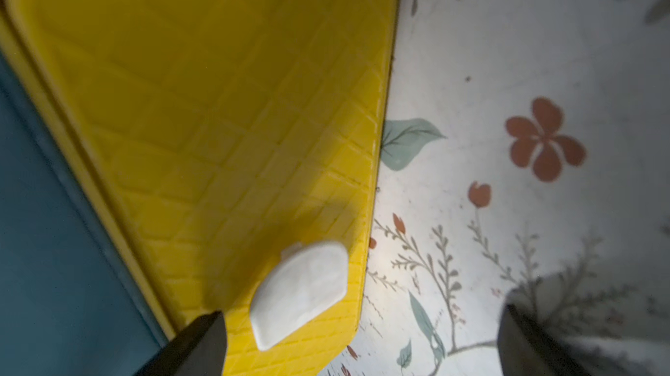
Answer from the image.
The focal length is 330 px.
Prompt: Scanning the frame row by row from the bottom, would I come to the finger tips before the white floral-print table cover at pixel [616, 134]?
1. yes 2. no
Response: 1.

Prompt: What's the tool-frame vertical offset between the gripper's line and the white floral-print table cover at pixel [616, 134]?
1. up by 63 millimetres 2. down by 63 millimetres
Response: 1.

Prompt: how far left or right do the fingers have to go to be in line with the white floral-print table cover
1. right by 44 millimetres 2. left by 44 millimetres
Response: 1.

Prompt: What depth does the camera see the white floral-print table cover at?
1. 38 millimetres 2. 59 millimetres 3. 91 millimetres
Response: 2.

